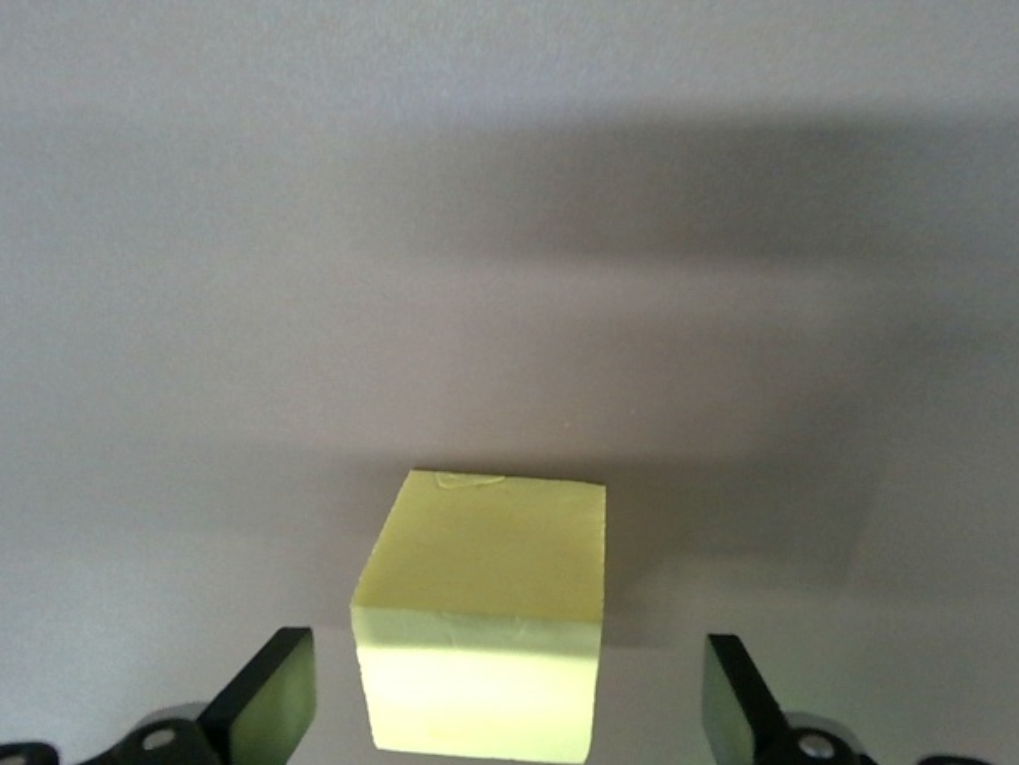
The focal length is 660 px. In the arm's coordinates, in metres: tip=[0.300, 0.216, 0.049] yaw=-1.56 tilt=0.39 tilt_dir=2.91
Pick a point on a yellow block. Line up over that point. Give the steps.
Yellow block: at (487, 600)
Spot straight below the gripper: (510, 667)
Offset right in the image ~ -0.005 m
Offset up in the image ~ 0.018 m
Image right, in the arm's axes = (cos(yaw), sin(yaw)) = (cos(-1.56), sin(-1.56)) = (0.011, -1.000)
Image up, in the arm's axes = (-sin(yaw), cos(yaw)) = (1.000, 0.011)
Move = offset right * image right + offset up * image up = -0.005 * (0.011, -1.000) + 0.018 * (1.000, 0.011) = (0.018, 0.005) m
Target = tip + move = (0.300, 0.216) + (0.018, 0.005) = (0.318, 0.221) m
Distance to move = sqrt(0.018**2 + 0.005**2) = 0.019 m
Lined up before moving (within 0.02 m)? 0.019 < 0.02, so yes
